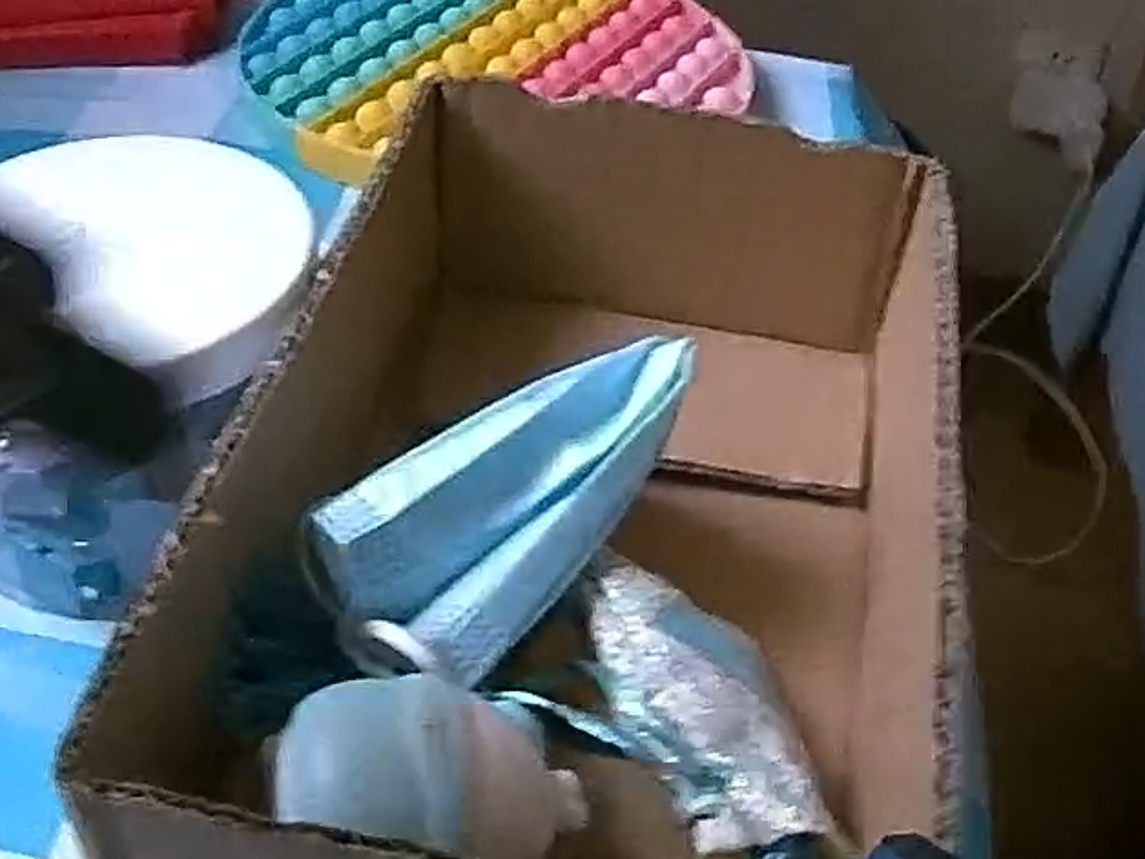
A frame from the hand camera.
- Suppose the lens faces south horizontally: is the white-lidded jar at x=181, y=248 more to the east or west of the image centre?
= east
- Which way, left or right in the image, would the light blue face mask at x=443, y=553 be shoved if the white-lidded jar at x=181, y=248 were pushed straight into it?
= right
